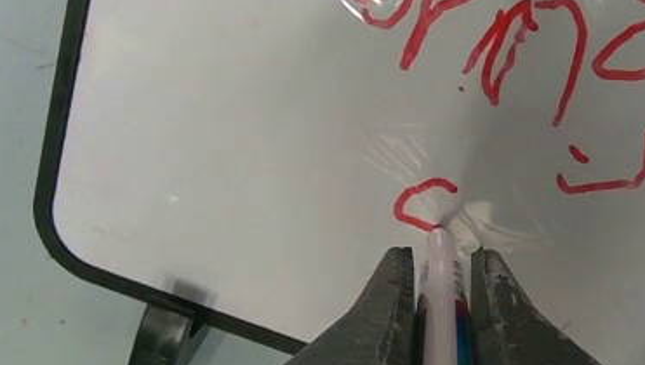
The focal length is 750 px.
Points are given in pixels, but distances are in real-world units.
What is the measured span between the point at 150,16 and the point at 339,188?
6.8 cm

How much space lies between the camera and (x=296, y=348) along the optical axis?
228 millimetres

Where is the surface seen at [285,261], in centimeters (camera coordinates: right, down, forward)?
(-1.0, 2.3, 22.0)

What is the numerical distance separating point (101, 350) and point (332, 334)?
166 mm

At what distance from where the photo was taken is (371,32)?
195mm

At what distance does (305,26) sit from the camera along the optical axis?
0.20 meters

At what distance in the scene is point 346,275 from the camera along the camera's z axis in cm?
21.7

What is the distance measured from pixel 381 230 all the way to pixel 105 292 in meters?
0.10

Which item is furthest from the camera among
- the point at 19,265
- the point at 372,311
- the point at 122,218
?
the point at 19,265

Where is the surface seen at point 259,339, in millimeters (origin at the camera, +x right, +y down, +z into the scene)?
(-18, 47, 230)

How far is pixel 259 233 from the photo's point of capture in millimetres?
220

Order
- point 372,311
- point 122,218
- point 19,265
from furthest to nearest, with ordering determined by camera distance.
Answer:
point 19,265 → point 122,218 → point 372,311

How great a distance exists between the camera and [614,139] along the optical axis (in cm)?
18.7

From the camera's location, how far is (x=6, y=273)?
26.1 cm

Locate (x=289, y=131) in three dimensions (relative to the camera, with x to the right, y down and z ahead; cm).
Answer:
(-0.8, -1.4, 20.9)

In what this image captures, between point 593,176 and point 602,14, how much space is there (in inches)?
1.67

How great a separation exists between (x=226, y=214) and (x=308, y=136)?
34 mm

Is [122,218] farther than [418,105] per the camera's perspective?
Yes

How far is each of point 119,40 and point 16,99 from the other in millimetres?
97

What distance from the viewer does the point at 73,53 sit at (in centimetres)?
21.8

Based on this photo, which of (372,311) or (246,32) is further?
(246,32)

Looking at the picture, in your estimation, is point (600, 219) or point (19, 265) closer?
point (600, 219)

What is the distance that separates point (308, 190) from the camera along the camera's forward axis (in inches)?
8.36
